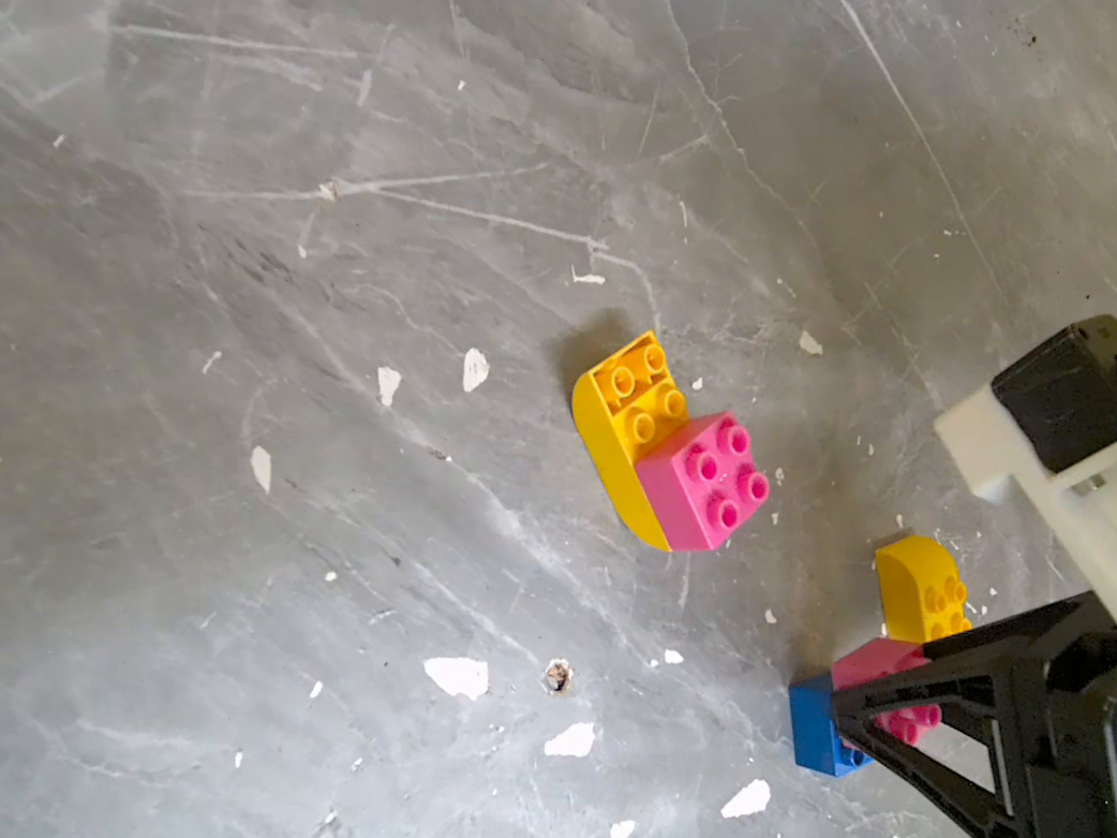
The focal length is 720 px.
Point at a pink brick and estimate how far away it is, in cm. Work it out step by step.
Position in the image: (702, 481)
Endpoints: (652, 507), (753, 461)
Apparent span = sqrt((753 - 652)**2 + (507 - 461)**2) = 111 px
Physical span ~ 3.6 cm
Distance = focal length * physical span / apparent span = 720 * 3.6 / 111 = 23.4 cm
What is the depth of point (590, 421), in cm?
24.0
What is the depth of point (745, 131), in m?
0.301
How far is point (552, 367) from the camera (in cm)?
24.4
